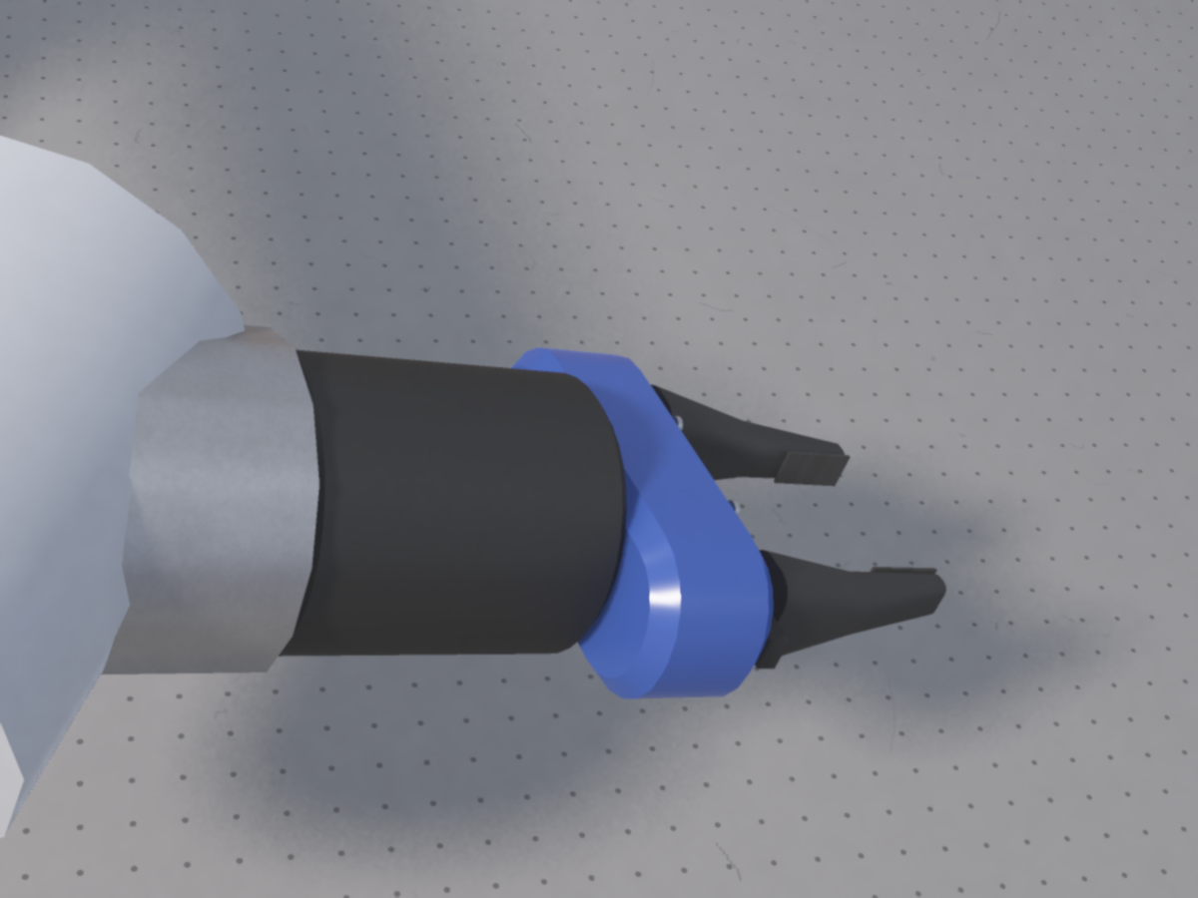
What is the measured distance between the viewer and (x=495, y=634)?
388mm

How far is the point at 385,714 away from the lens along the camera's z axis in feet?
1.753

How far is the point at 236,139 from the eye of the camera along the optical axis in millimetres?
719

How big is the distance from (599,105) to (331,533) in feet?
1.554

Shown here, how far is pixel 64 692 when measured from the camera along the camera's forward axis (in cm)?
31.4

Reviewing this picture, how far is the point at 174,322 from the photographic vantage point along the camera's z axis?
0.347 metres

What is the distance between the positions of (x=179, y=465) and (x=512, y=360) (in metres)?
0.331

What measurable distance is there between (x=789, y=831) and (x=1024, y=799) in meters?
0.084

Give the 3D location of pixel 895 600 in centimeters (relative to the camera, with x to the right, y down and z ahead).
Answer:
(7.4, 3.8, 43.2)

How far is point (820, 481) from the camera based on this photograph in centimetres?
48.5

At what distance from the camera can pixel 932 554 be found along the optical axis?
631mm

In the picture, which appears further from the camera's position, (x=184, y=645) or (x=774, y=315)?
(x=774, y=315)

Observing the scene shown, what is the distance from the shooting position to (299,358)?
0.371 m

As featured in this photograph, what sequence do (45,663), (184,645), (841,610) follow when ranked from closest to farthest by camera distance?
(45,663), (184,645), (841,610)

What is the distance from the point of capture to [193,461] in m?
0.335

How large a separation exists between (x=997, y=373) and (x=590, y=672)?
24.8 centimetres

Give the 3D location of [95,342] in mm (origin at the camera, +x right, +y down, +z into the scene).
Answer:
(-96, -20, 327)

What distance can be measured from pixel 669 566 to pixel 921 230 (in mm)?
429

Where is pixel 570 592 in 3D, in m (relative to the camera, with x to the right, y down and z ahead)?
(-0.006, 0.032, 0.387)

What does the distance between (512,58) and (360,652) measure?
479 millimetres

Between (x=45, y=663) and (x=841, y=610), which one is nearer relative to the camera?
(x=45, y=663)

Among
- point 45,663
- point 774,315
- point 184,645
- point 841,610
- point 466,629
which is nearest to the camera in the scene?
point 45,663
